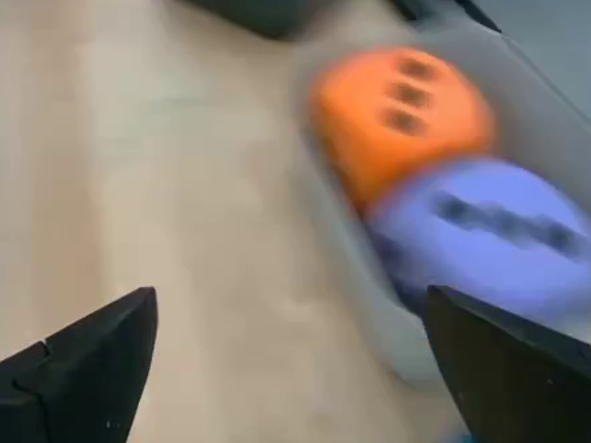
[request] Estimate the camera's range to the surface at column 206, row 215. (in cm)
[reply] 29
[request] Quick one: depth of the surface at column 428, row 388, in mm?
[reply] 242
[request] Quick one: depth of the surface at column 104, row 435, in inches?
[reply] 3
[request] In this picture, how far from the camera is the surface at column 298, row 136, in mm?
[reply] 340
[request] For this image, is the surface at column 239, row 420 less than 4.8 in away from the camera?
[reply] no
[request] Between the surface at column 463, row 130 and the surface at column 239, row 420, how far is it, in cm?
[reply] 19
